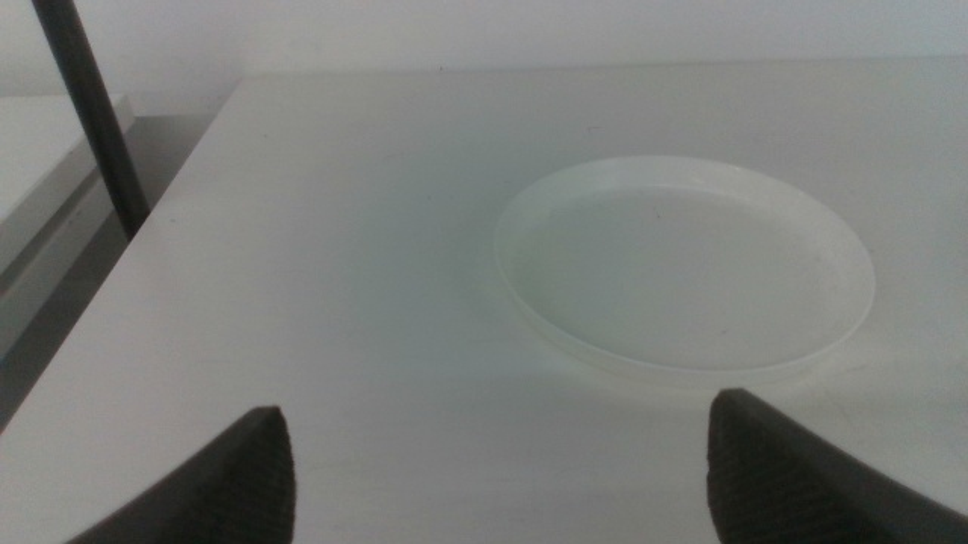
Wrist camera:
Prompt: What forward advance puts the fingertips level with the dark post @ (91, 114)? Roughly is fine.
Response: 0.29 m

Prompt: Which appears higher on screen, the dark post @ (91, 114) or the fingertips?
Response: the dark post @ (91, 114)

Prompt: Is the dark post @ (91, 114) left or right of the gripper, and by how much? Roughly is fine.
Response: 0.22 m to the left

